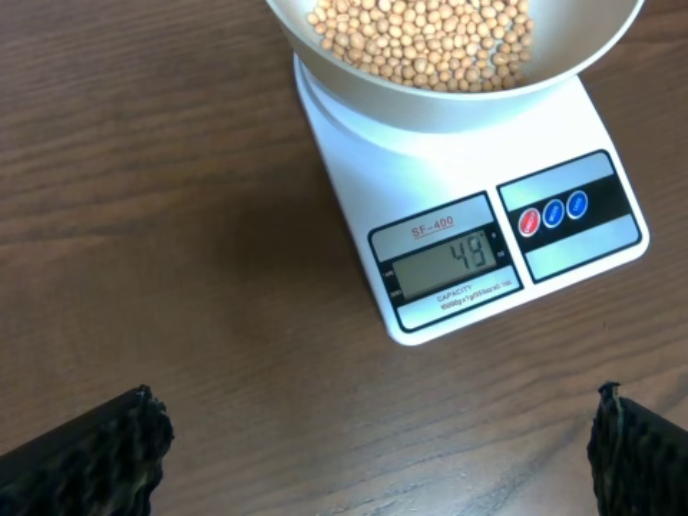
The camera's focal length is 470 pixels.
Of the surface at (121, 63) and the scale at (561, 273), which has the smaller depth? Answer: The scale at (561, 273)
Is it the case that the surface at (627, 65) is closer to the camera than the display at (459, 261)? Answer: Nope
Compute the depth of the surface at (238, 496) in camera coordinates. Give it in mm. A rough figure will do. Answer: Approx. 230 mm
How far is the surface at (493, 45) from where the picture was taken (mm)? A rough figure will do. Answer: Approx. 234 mm
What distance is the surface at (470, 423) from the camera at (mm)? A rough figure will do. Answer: Approx. 233 mm
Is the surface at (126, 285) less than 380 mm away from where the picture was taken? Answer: Yep
